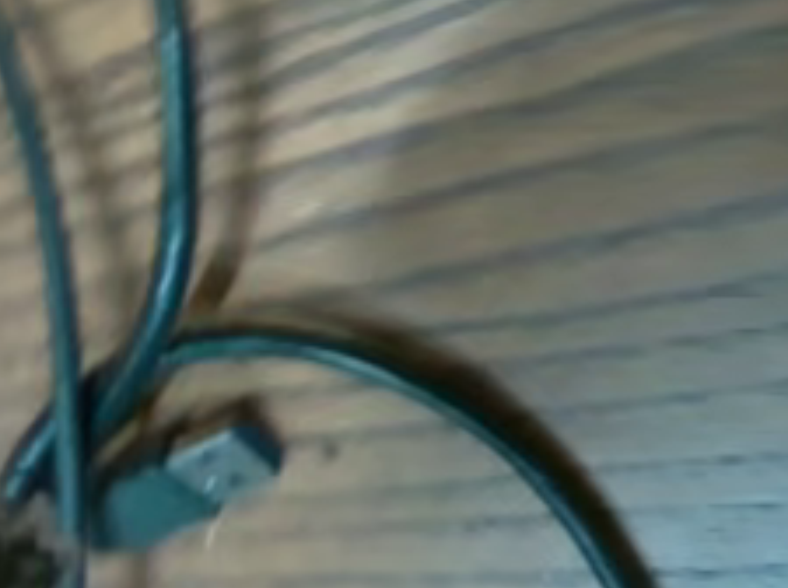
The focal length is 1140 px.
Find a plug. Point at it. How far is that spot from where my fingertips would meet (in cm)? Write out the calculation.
Where the fingertips would meet: pixel (470, 565), depth ≈ 9.5 cm
Plug: pixel (169, 488), depth ≈ 17.8 cm
Ahead = object depth − fingertip depth = 17.8 − 9.5 = 8.3 cm
Right of the fingertips ≈ -4.7 cm
Down from the fingertips ≈ 1.9 cm
Straight-line distance = √(ahead² + right² + down²) = √(8.3² + (-4.7)² + 1.9²) = 9.7 cm
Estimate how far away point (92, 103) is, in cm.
16.8
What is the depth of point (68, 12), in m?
0.166
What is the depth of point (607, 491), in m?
0.155
